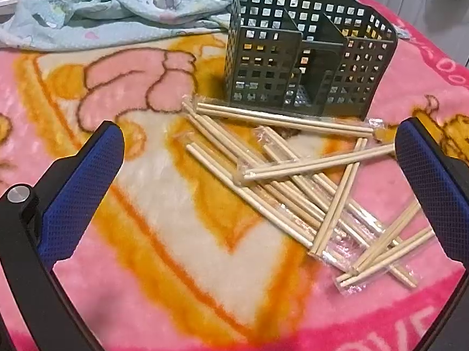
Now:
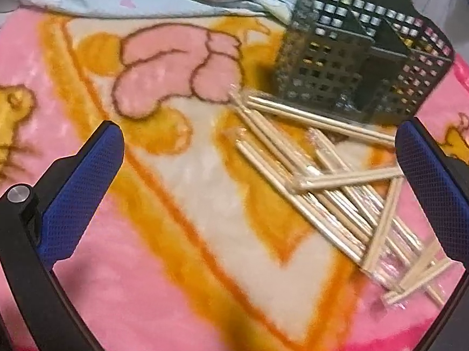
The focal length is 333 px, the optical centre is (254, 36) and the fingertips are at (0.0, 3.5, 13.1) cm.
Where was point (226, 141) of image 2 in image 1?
[177, 144]
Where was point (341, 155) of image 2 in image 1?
[291, 147]
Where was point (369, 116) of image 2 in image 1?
[321, 108]
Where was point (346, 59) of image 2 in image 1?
[281, 56]
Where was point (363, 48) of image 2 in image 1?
[295, 42]
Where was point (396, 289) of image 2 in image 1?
[350, 270]
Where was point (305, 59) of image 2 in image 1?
[242, 62]
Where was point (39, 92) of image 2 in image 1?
[14, 118]
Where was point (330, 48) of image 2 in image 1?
[263, 47]
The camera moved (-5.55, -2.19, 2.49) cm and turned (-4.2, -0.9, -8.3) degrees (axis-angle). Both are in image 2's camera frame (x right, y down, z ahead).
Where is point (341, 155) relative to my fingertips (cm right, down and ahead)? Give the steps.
Same point in image 1: (291, 147)
Lens distortion: too large to triangulate
Depth by eye ≈ 30.1 cm
Right of the camera ≈ 8.4 cm
Down from the camera ≈ 11.5 cm
Offset = (right, down, depth) - fingertips = (8.4, 11.5, 30.1) - (0.0, 3.5, 13.1) = (8.4, 8.0, 17.0) cm
Between the fingers? no
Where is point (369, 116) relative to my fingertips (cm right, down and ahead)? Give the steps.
Same point in image 1: (321, 108)
Lens distortion: too large to triangulate
Depth by eye ≈ 34.4 cm
Right of the camera ≈ 12.7 cm
Down from the camera ≈ 8.8 cm
Offset = (right, down, depth) - fingertips = (12.7, 8.8, 34.4) - (0.0, 3.5, 13.1) = (12.7, 5.3, 21.3) cm
Between the fingers? no
